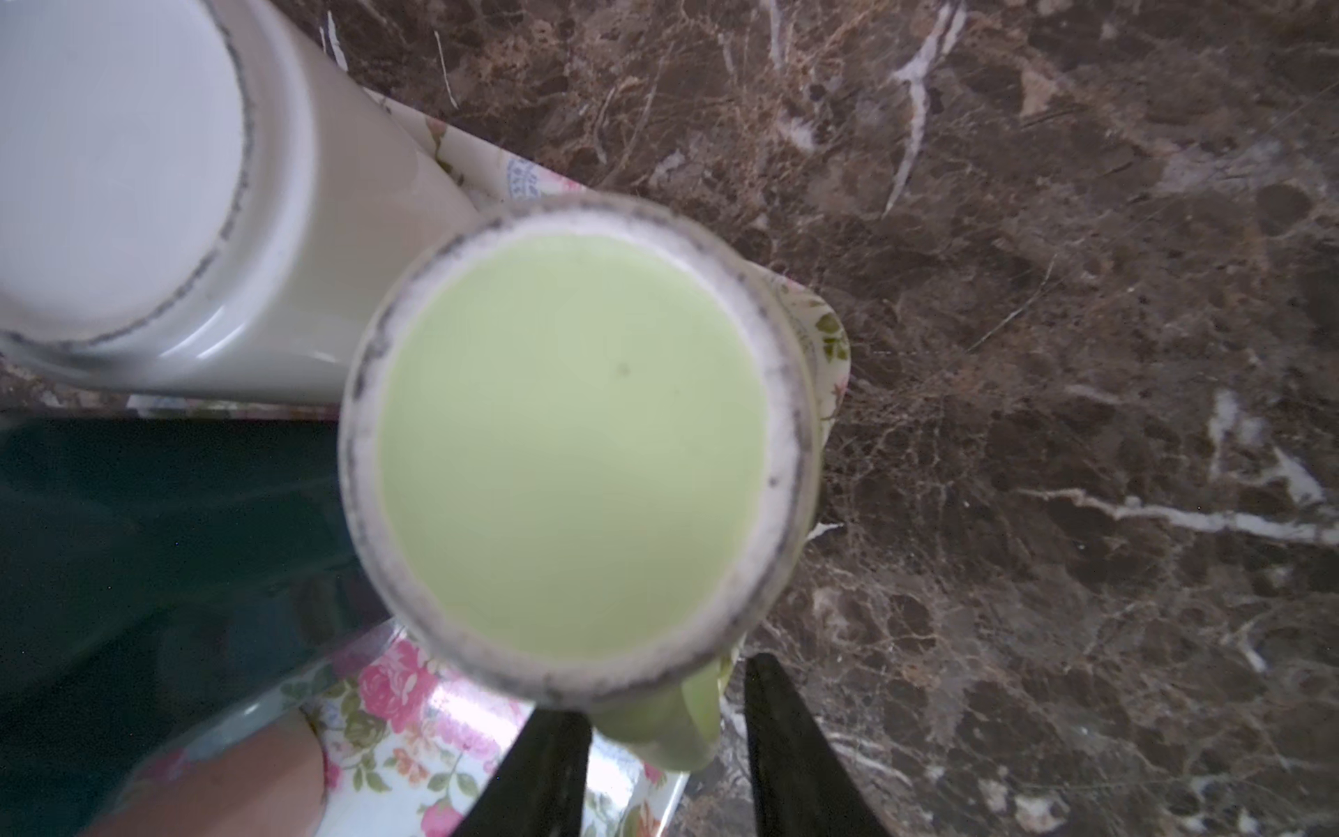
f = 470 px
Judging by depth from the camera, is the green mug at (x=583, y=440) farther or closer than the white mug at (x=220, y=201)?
closer
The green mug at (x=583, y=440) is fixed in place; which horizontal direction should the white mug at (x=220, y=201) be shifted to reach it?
right
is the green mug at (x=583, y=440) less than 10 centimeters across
yes
